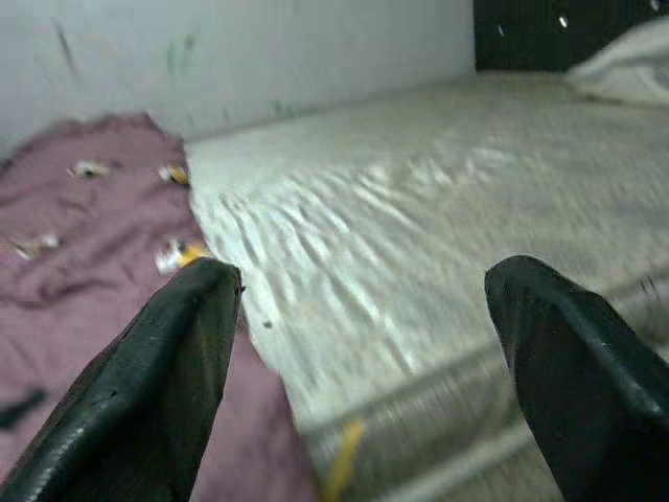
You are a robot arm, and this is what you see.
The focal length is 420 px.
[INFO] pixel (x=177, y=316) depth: 7.0 cm
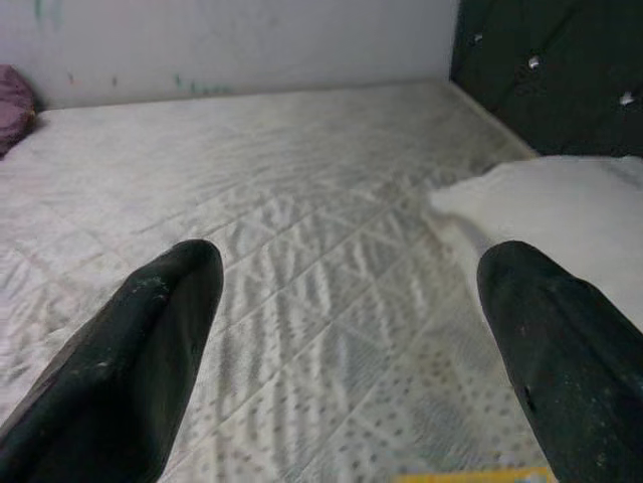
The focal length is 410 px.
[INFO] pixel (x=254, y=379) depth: 47.4 cm
